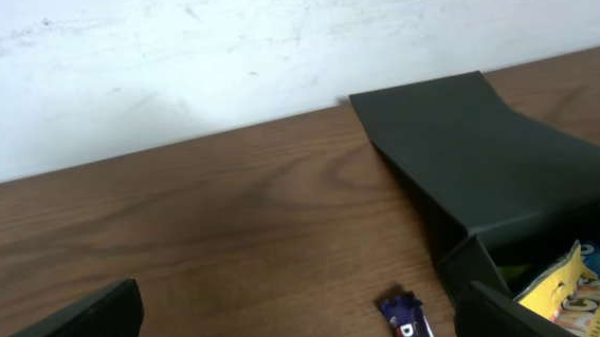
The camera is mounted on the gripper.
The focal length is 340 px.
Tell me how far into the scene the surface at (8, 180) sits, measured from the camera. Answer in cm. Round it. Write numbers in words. forty-one centimetres
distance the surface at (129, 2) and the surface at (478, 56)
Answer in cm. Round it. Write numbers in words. forty-seven centimetres
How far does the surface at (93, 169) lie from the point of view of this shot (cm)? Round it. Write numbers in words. thirty-nine centimetres
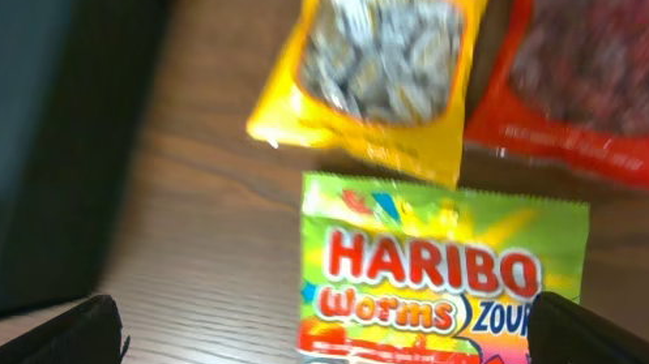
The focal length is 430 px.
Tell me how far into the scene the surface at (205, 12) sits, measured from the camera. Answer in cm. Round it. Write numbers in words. twenty-five centimetres
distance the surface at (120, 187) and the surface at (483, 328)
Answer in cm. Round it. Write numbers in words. twenty-one centimetres
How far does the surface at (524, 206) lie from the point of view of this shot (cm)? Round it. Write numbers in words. twenty-two centimetres
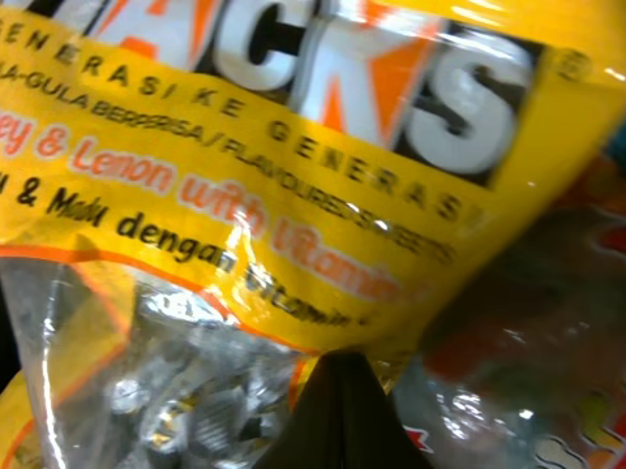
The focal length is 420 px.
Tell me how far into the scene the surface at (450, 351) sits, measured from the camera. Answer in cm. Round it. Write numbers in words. ten centimetres
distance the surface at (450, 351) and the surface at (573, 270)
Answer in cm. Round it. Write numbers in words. three centimetres
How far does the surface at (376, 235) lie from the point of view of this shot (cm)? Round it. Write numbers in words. nine centimetres
